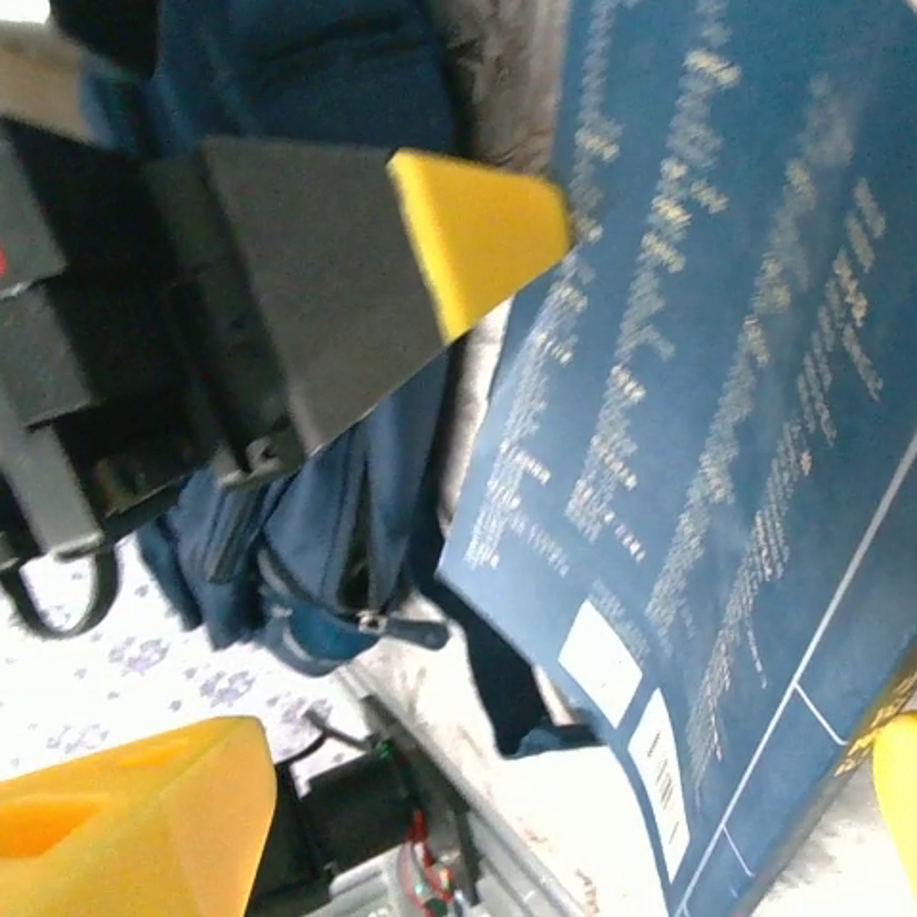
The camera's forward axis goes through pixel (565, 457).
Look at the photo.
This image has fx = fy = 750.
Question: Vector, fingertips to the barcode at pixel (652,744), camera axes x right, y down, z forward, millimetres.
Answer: (21, 37, 95)

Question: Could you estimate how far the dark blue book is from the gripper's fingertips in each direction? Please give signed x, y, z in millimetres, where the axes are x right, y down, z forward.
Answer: (43, -58, 18)

